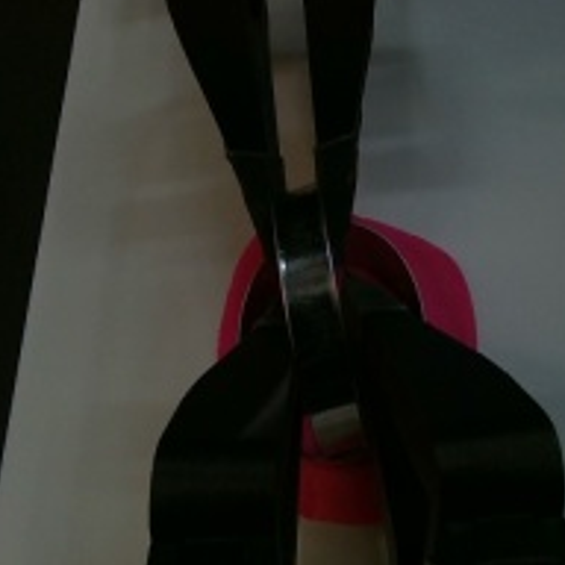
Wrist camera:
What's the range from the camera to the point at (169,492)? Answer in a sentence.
That's 7.2 centimetres.

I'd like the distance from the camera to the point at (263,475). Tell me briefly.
7.2 centimetres or so.

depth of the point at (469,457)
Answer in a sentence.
I'd estimate 7.1 centimetres.

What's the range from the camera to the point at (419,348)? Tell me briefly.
9.9 centimetres.

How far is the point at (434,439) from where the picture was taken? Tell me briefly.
Roughly 7.3 centimetres.

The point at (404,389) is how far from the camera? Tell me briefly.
8.7 centimetres, roughly.

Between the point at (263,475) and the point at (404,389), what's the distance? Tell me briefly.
3.1 centimetres

